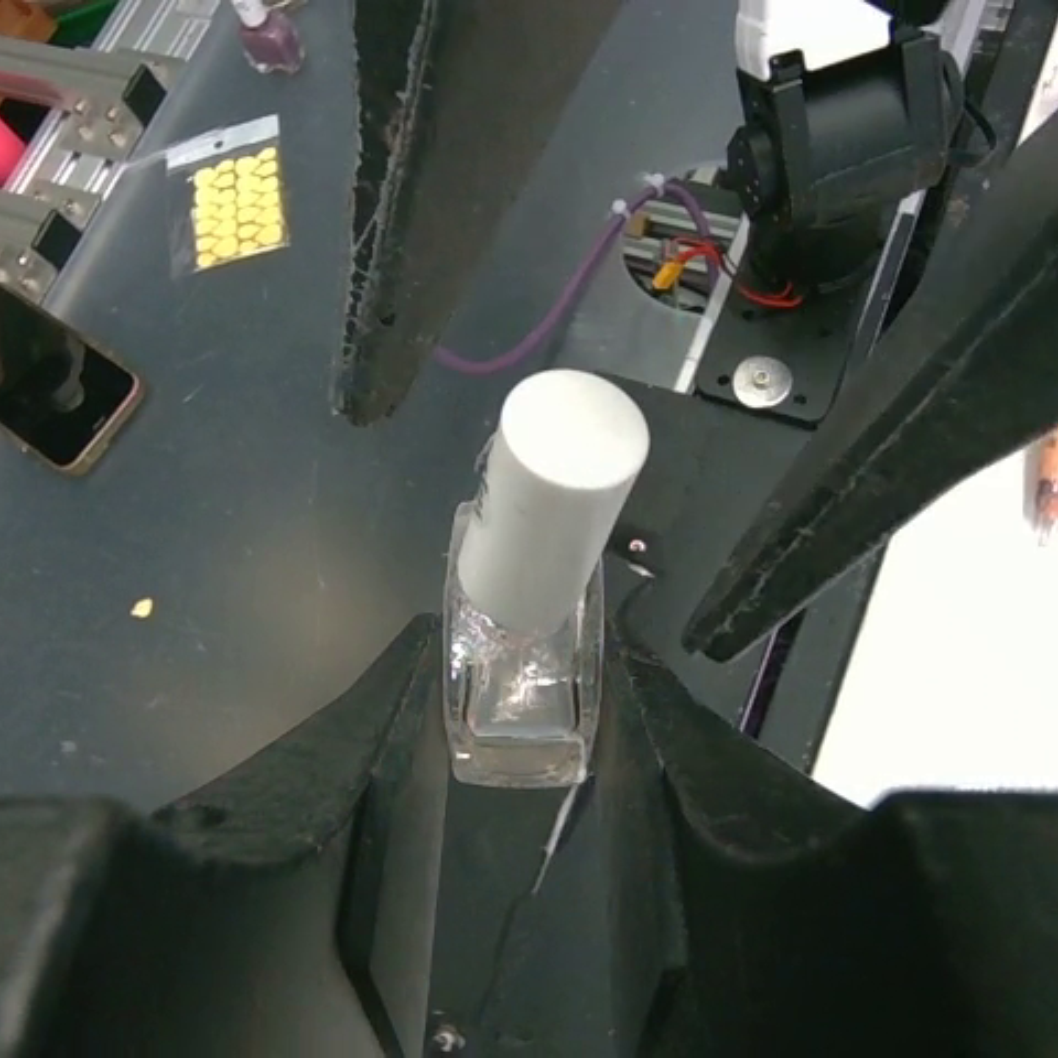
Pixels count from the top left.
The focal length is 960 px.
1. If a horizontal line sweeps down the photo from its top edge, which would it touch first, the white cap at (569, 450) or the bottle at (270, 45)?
The bottle
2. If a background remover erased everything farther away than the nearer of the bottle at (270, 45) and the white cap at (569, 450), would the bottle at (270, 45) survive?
No
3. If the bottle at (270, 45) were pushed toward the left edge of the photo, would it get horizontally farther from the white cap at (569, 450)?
Yes
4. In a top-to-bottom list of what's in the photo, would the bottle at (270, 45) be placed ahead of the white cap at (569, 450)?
Yes
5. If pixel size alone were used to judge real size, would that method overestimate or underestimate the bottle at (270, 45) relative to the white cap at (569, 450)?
Underestimate
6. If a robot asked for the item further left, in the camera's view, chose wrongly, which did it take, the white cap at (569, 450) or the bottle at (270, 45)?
The white cap
